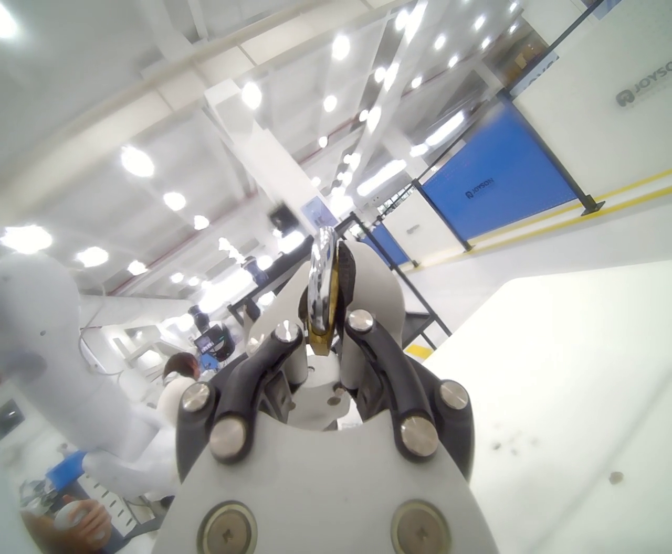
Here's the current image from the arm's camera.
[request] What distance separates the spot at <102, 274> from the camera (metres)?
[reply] 4.8 meters
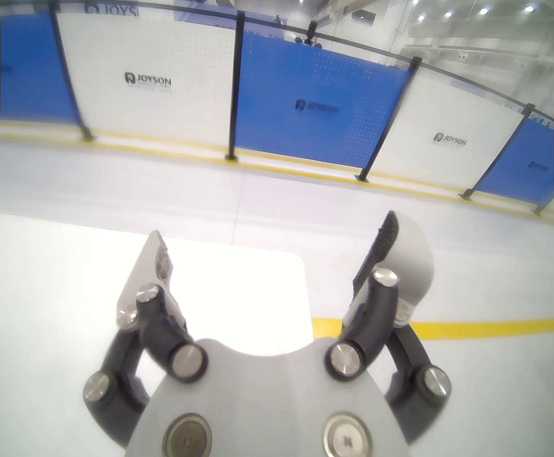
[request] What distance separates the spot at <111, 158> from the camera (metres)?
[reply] 1.7 meters
